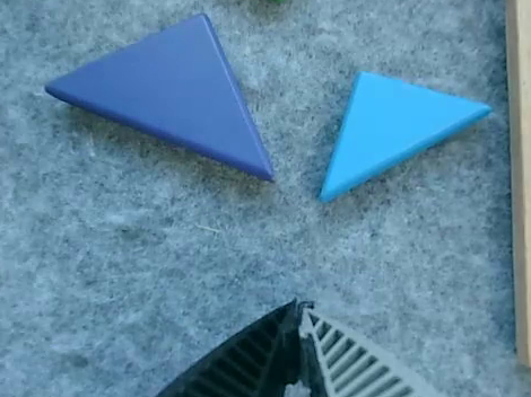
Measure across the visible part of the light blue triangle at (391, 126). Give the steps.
True span ≈ 2.4 cm
Edges: (362, 71), (407, 156)
Span in the image = √((407 − 362)² + (156 − 71)²) = 96 px
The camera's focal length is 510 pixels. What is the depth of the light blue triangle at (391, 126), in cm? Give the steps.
Depth = focal length × true span / span in the image = 510 × 2.4 / 96 = 12.8 cm
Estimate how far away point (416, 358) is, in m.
0.130
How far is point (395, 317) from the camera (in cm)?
13.1
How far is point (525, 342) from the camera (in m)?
0.124
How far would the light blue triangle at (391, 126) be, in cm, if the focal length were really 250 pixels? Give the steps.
Depth = focal length × true span / span in the image = 250 × 2.4 / 96 = 6.2 cm
